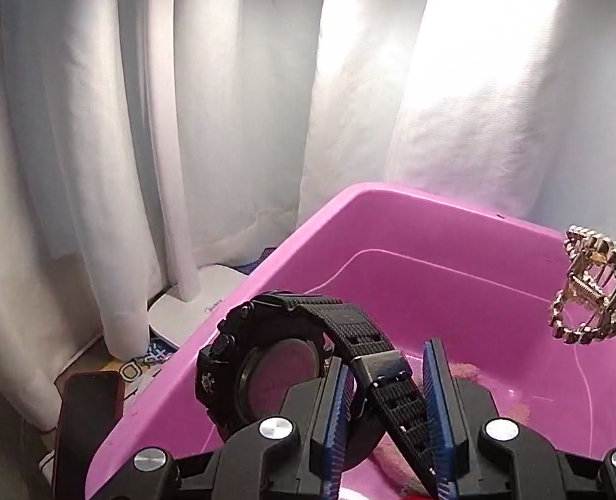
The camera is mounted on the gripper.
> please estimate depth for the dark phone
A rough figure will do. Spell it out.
three hundred fifty-six millimetres
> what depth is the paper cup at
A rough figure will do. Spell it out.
no paper cup in this image
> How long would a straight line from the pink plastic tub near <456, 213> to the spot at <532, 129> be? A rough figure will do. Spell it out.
one hundred two millimetres
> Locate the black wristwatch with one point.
<267, 365>
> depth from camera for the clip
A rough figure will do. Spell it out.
one hundred twenty-three millimetres
